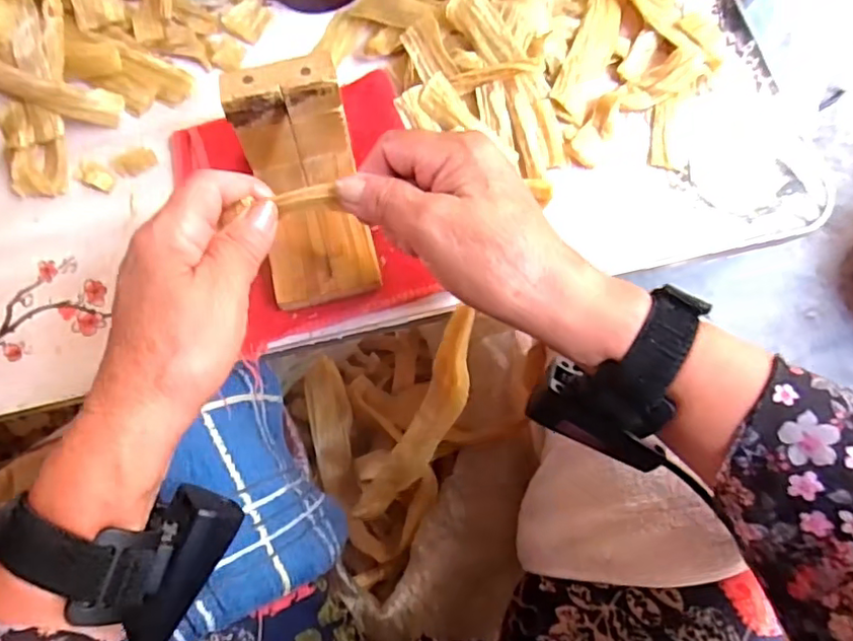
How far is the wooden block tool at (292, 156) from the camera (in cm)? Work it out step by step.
Edge pixels: (272, 62), (327, 302)
Actual size parallel to the image plane ≈ 13.5 cm
Size in pixels = sqrt((327 - 272)^2 + (302 - 62)^2) = 246 px
Focal length ≈ 620 px
Depth = focal length * actual size / size in pixels = 620 * 13.5 / 246 = 34.0 cm
